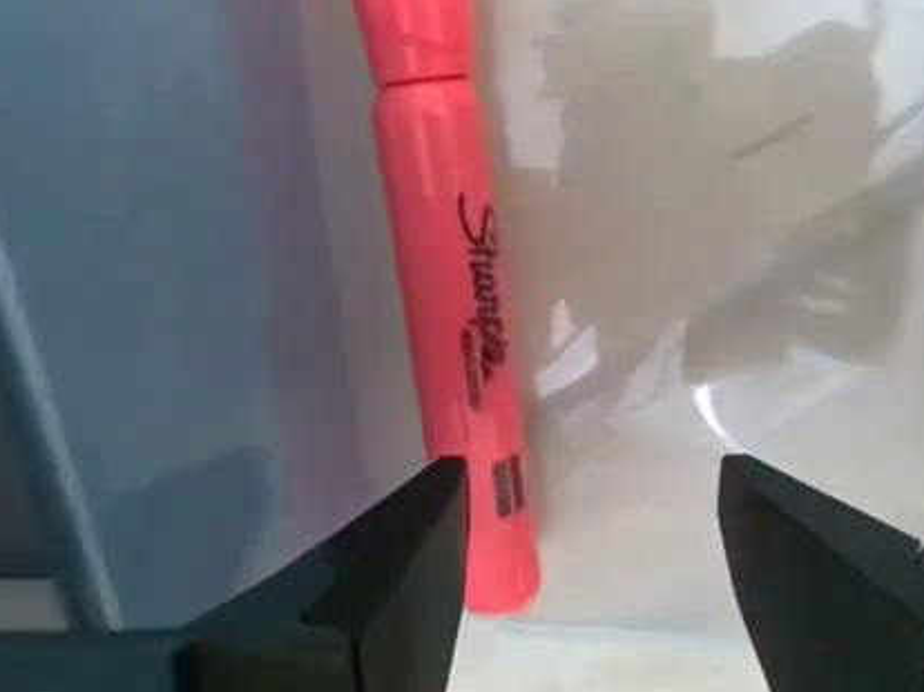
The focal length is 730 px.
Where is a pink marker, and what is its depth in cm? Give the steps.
Position in the image: (451, 273)
Opposite edges: (399, 291), (501, 279)
Apparent size = sqrt((501 - 399)^2 + (291 - 279)^2) = 103 px
True size: about 1.6 cm
Depth = focal length * true size / apparent size = 730 * 1.6 / 103 = 11.3 cm
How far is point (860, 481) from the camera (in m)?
0.142
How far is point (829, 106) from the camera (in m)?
0.117
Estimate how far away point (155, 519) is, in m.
0.158
